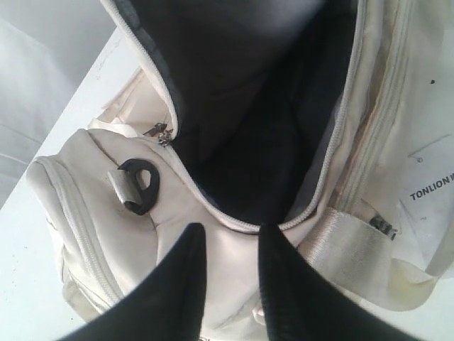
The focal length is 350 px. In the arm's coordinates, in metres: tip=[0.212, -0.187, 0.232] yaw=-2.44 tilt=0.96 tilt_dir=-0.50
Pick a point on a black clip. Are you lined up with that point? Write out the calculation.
Black clip: pixel (133, 166)
Where the gripper would land if lowered straight down: (351, 311)
Offset right in the image ≈ -0.113 m
Offset up in the image ≈ 0.088 m
Image right, in the arm's axes = (cos(yaw), sin(yaw)) = (cos(-2.44), sin(-2.44)) = (-0.764, -0.645)
Image up, in the arm's axes = (-sin(yaw), cos(yaw)) = (0.645, -0.764)
Move = offset right * image right + offset up * image up = -0.113 * (-0.764, -0.645) + 0.088 * (0.645, -0.764) = (0.143, 0.006) m
Target = tip + move = (0.212, -0.187) + (0.143, 0.006) = (0.355, -0.181) m
Distance to move = sqrt(0.143^2 + 0.006^2) = 0.143 m
Lined up (within 0.02 m)? 0.143 >= 0.02, so no
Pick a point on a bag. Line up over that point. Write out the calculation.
Bag: pixel (197, 148)
Where the gripper would land if lowered straight down: (351, 311)
Offset right in the image ≈ -0.119 m
Offset up in the image ≈ 0.154 m
Image right, in the arm's axes = (cos(yaw), sin(yaw)) = (cos(-2.44), sin(-2.44)) = (-0.764, -0.645)
Image up, in the arm's axes = (-sin(yaw), cos(yaw)) = (0.645, -0.764)
Move = offset right * image right + offset up * image up = -0.119 * (-0.764, -0.645) + 0.154 * (0.645, -0.764) = (0.190, -0.041) m
Target = tip + move = (0.212, -0.187) + (0.190, -0.041) = (0.402, -0.228) m
Distance to move = sqrt(0.190^2 + (-0.041)^2) = 0.194 m
Lined up before the move (within 0.02 m)? 0.194 >= 0.02, so no
